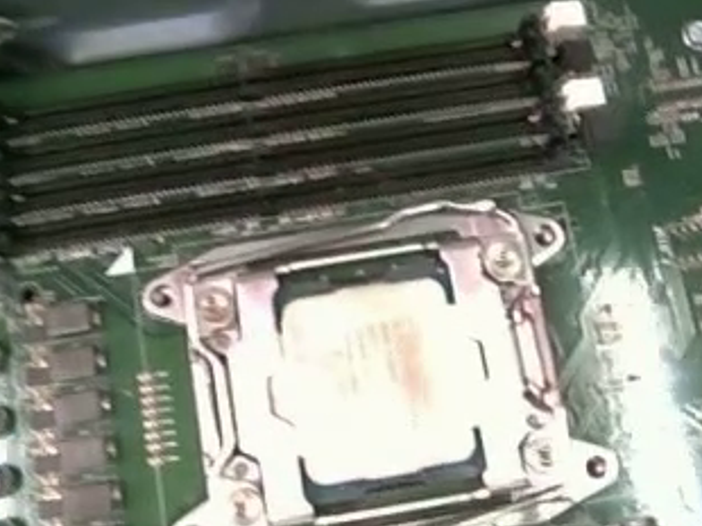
(1) Tell me the distance between the camera and the cpu cover at <549, 370>. (in millimetres) Answer in JSON.
Solution: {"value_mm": 211}
(2) Depth reading at the spot at <675, 23>? (in millimetres) Answer in JSON.
Solution: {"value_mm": 237}
(3) Camera-to-spot at <295, 495> range? (in millimetres) Answer in JSON.
Solution: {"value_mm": 202}
(4) Camera distance of the spot at <374, 7>? (in millimetres) Answer in JSON.
Solution: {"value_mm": 227}
(5) Camera distance of the spot at <304, 307>? (in millimetres) Answer in JSON.
Solution: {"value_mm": 209}
(6) From the camera, how far is the spot at <39, 413>? (in millimetres) Answer in JSON.
Solution: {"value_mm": 209}
